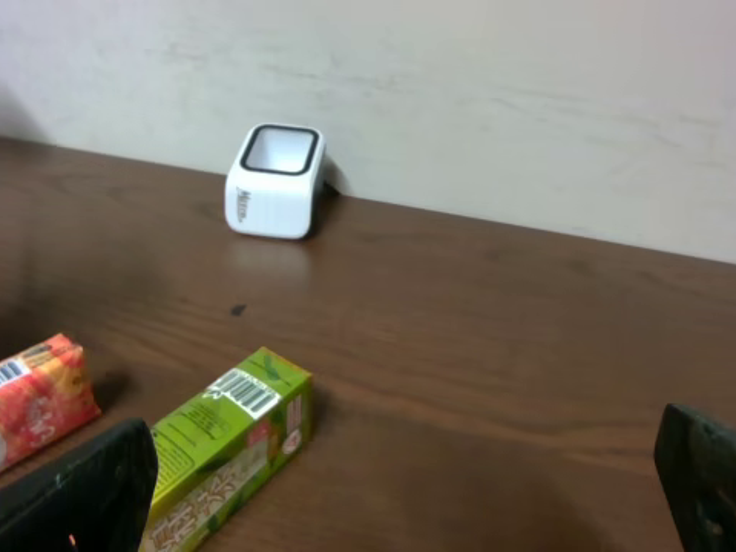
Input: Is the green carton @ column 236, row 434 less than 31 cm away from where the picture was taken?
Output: yep
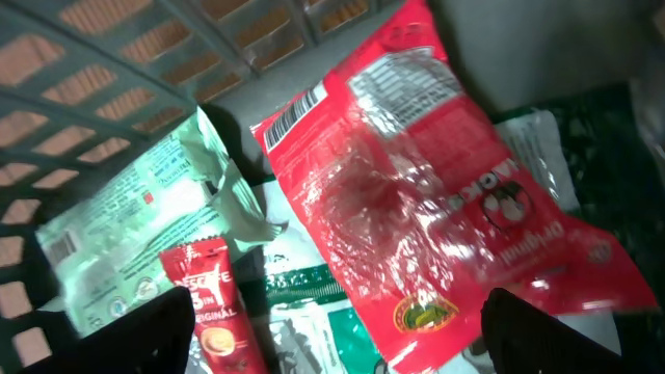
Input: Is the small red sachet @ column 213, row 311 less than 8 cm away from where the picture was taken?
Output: nope
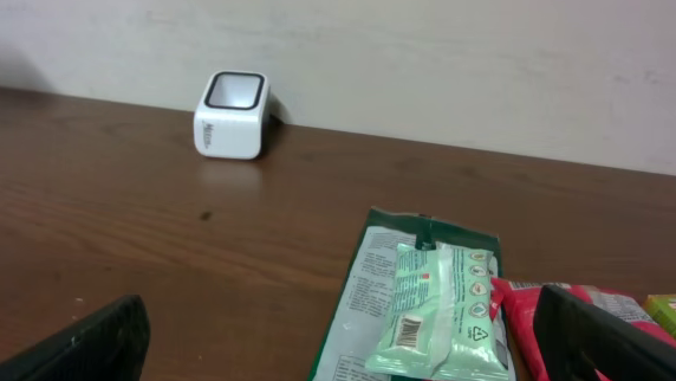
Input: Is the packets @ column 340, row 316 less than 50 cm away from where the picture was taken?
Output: yep
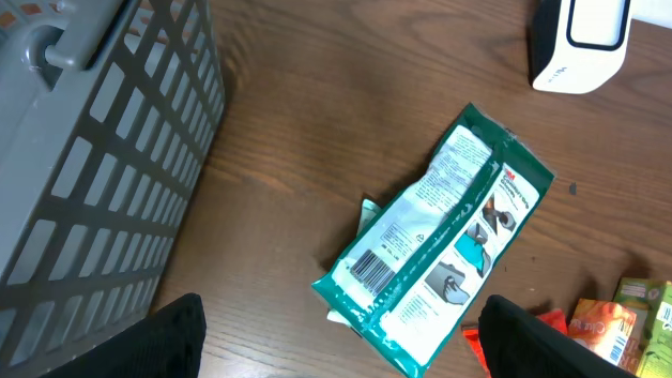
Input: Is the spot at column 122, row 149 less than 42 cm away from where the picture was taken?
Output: yep
